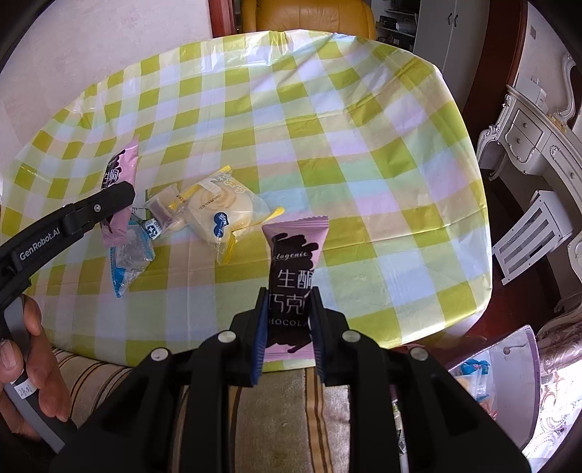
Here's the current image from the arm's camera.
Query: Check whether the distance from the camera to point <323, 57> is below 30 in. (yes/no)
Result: Yes.
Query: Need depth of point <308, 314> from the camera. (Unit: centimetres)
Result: Around 10.9 cm.
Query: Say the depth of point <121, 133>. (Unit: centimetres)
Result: Depth: 38.1 cm.
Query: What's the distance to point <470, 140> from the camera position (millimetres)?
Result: The camera is 204 mm from point <470, 140>.
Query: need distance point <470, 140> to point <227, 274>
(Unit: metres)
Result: About 0.347 m, straight-line.
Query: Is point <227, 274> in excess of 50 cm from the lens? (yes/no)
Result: No.
